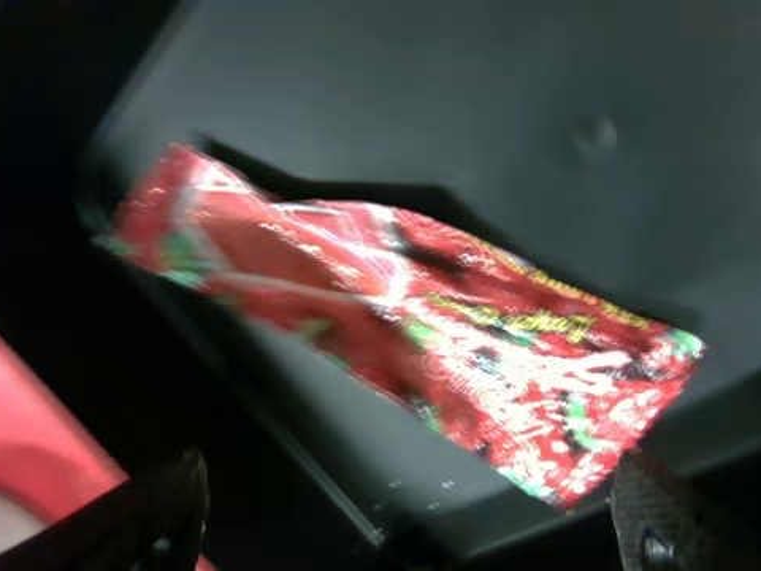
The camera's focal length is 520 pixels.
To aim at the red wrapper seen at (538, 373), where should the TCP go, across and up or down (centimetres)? 3.1 to the right, 0.1 up
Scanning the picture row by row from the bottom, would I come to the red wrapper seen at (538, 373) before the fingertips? no
